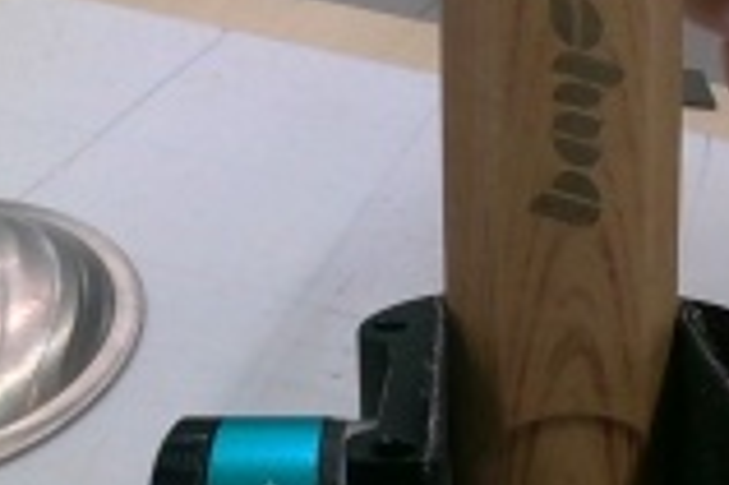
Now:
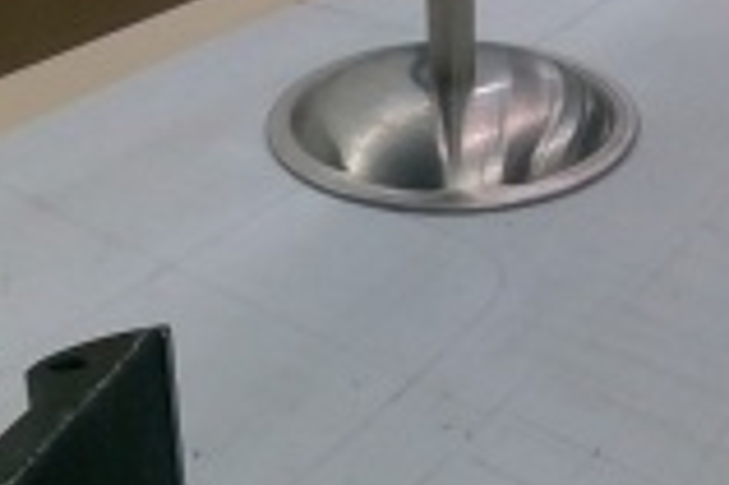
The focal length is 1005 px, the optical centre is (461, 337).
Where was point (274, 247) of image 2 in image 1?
out of view
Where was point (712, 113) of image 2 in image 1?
[233, 283]
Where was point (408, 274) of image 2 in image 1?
out of view
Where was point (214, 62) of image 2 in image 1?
out of view
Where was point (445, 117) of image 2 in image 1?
out of view
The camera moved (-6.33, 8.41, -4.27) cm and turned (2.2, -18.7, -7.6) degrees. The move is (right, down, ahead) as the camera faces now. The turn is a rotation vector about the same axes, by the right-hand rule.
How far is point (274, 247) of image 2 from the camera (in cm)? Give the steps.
In image 1: out of view, so can't triangulate
Estimated depth ≈ 33.9 cm
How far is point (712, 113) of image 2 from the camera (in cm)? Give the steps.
In image 1: (233, 283)
Lens distortion: small
Corrected for the turn = (233, 283) rotated by (-2.2, 18.7, 7.6) degrees = (571, 315)
Parallax in y = 315 - 113 = 202 px
Pixels from centre = 315 - 337 = -22 px
Depth = (focal length · move down - pixels from centre · move ahead) / parallax = (1005 · 8.41 - (-22) · (-4.27)) / 202 = (8452.05 - 93.94) / 202 = 8358.11 / 202 = 41.4 cm
